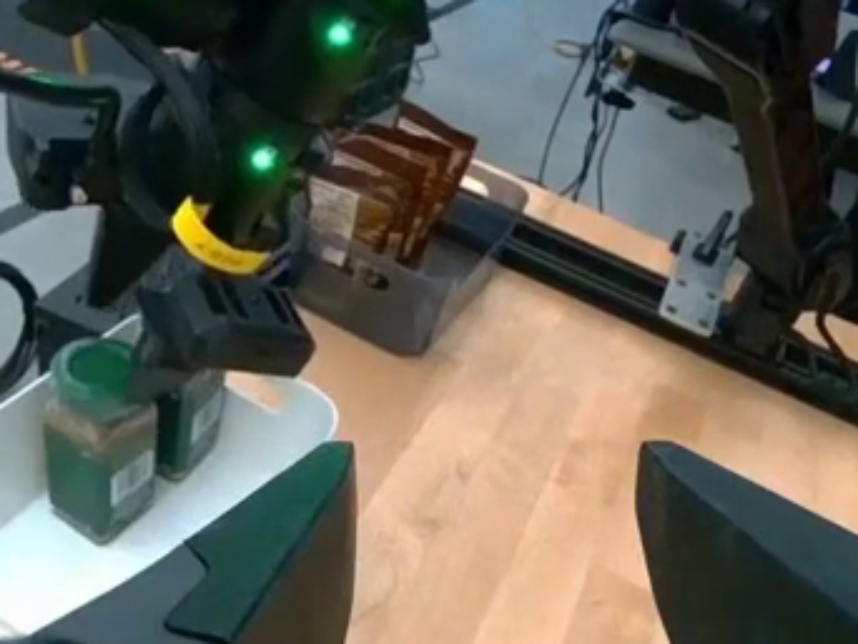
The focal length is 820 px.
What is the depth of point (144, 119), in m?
0.30
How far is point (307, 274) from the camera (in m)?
0.63
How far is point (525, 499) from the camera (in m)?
0.55
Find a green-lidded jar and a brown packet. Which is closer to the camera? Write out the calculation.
Green-lidded jar: at (96, 424), depth ≈ 39.0 cm
Brown packet: at (420, 124), depth ≈ 66.1 cm
Compare the depths: 39.0 < 66.1
Closer: green-lidded jar
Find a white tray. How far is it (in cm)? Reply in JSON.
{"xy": [1, 567], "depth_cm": 41.6}
